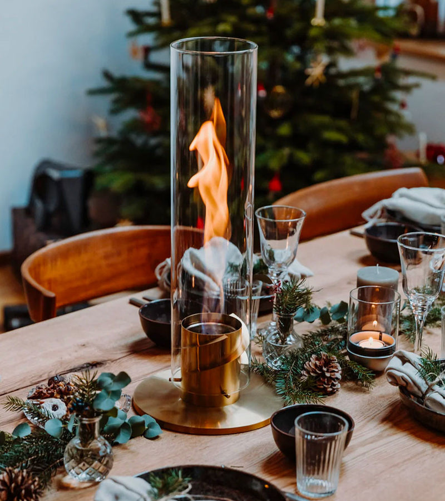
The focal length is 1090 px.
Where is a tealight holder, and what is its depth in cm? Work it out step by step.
Pixel: (373, 325)
Opposite edges: (371, 369), (375, 285)
Apparent size = √((375 − 371)² + (369 − 285)²) = 84 px
Real size ≈ 12.1 cm
Depth = focal length × real size / apparent size = 1090 × 12.1 / 84 = 157.0 cm
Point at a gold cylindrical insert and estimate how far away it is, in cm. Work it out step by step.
Pixel: (211, 358)
Opposite edges: (209, 406), (213, 313)
Apparent size = √((213 − 209)² + (406 − 313)²) = 93 px
Real size ≈ 12.5 cm
Depth = focal length × real size / apparent size = 1090 × 12.5 / 93 = 146.5 cm
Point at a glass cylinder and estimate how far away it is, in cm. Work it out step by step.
Pixel: (212, 212)
Opposite edges: (209, 404), (215, 37)
Apparent size = √((215 − 209)² + (404 − 37)²) = 367 px
Real size ≈ 48.5 cm
Depth = focal length × real size / apparent size = 1090 × 48.5 / 367 = 144.0 cm
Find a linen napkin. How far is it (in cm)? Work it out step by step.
Pixel: (214, 263)
Opposite edges: (156, 267), (310, 269)
Apparent size = √((310 − 156)² + (269 − 267)²) = 154 px
Real size ≈ 20.8 cm
Depth = focal length × real size / apparent size = 1090 × 20.8 / 154 = 147.2 cm
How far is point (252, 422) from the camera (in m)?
1.424
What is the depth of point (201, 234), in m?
1.445
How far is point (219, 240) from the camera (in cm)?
145.8
